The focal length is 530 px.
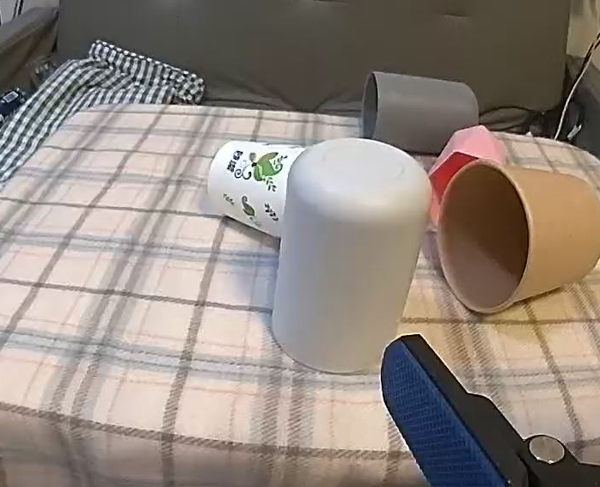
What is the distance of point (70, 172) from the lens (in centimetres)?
40.0

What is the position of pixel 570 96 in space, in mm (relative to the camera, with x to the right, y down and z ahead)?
(600, -288, 1005)

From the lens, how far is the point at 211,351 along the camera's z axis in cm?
26.8

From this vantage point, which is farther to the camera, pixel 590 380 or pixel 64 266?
pixel 64 266

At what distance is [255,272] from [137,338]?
89 mm

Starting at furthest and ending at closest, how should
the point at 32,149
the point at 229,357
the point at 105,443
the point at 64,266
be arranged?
the point at 32,149
the point at 64,266
the point at 229,357
the point at 105,443

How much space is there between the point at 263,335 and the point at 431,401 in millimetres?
193

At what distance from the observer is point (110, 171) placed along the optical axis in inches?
16.01

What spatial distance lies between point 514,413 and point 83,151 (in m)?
0.39

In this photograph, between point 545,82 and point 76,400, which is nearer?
point 76,400

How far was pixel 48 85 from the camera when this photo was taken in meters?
0.86

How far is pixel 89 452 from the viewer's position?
0.22 meters

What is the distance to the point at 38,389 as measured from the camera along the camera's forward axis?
0.744ft

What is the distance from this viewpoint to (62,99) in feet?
2.82

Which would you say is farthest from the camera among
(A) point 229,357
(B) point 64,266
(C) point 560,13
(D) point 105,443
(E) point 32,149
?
(C) point 560,13

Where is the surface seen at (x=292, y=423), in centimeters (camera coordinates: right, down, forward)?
(0.0, 8.3, 23.6)

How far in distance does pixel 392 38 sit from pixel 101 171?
787 millimetres

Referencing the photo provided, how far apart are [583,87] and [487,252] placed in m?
0.85

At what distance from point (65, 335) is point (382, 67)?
0.93 meters

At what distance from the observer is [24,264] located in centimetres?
30.0

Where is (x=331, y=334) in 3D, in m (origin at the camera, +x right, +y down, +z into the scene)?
(0.016, 0.043, 0.252)

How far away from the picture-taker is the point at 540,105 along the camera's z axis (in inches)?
41.54

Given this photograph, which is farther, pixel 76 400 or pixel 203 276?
pixel 203 276
